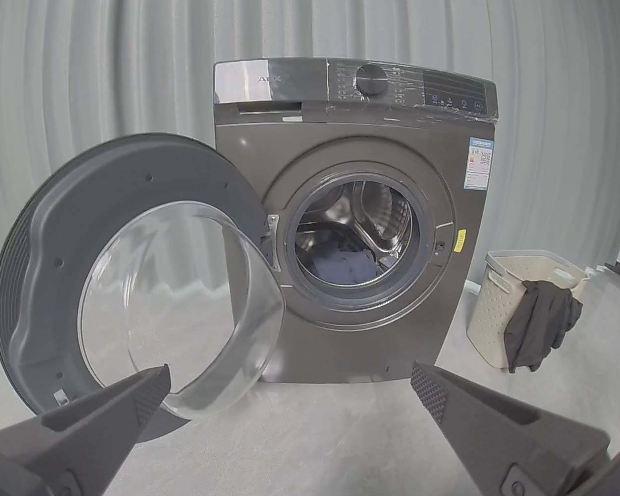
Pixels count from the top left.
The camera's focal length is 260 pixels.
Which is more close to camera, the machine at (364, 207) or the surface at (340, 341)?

surface at (340, 341)

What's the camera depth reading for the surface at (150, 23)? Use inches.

26.4

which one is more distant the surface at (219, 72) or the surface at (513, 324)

surface at (513, 324)

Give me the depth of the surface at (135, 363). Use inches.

10.5

